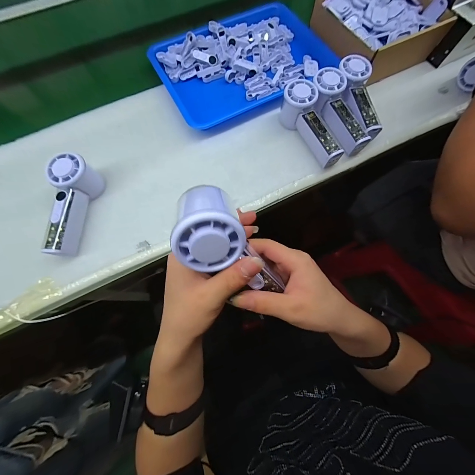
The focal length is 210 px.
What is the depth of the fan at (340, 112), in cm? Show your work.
Edges: (320, 69), (356, 154)
Real size ≈ 16.5 cm
Size in pixels = √((356 - 320)² + (154 - 69)²) = 92 px
Depth = focal length × real size / size in pixels = 210 × 16.5 / 92 = 37.7 cm
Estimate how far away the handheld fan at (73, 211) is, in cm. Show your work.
Edges: (76, 154), (71, 256)
Real size ≈ 15.9 cm
Size in pixels = √((76 - 71)² + (256 - 154)²) = 102 px
Depth = focal length × real size / size in pixels = 210 × 15.9 / 102 = 32.7 cm
